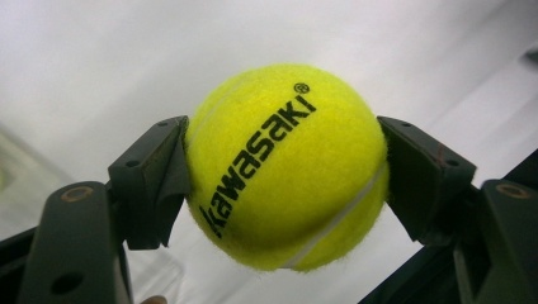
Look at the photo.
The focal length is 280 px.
In this image, the depth of the tennis ball seen at <286, 147> is roughly 7.3 cm.
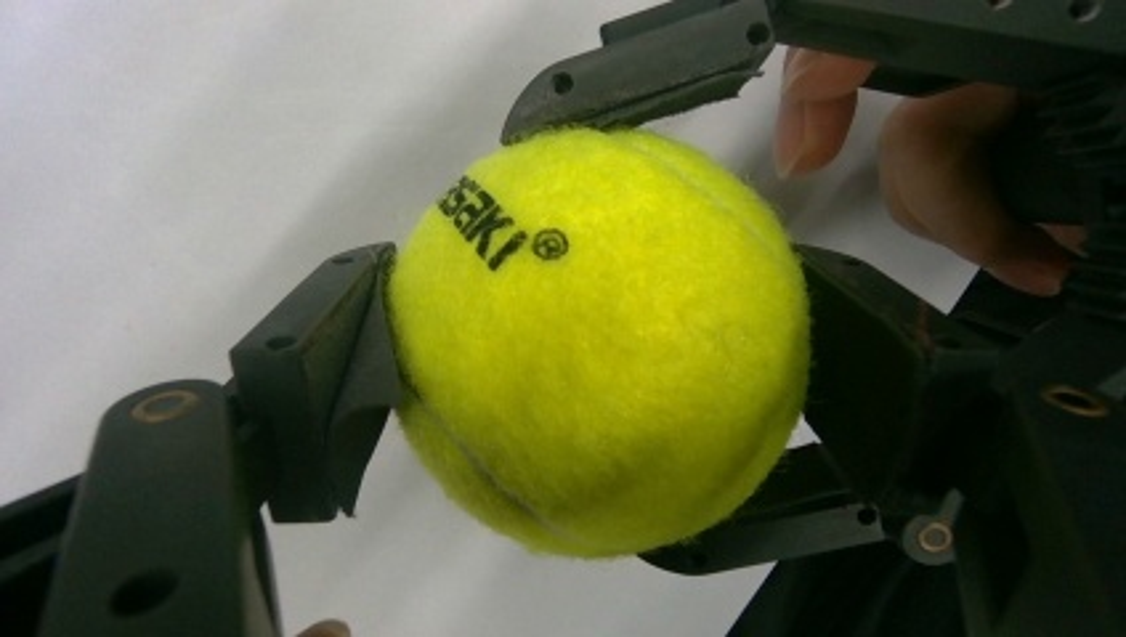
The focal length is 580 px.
In this image, the depth of the tennis ball is roughly 5.9 cm.
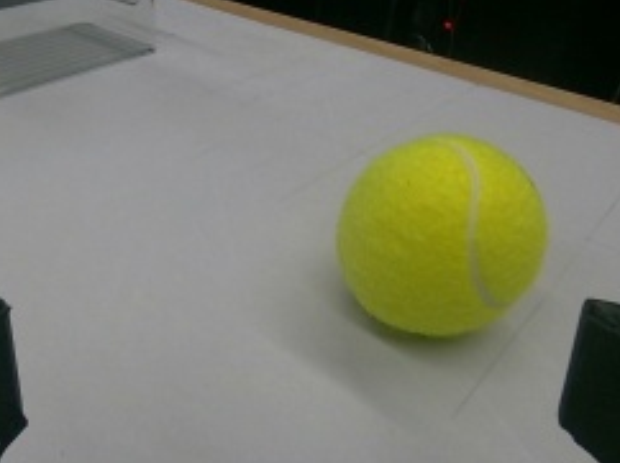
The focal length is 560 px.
In this image, the depth of the tennis ball is roughly 15.9 cm.
